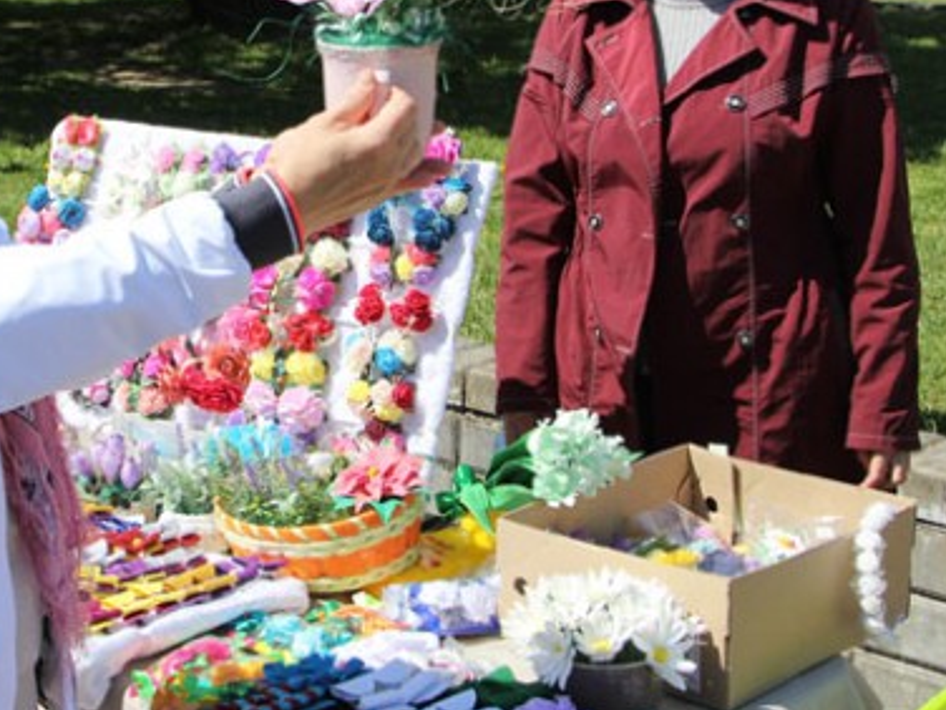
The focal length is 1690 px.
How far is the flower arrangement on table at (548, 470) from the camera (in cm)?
262.3
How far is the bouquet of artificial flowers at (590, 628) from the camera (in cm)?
234.3
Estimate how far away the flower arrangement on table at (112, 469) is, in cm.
352.9
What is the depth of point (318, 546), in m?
2.99
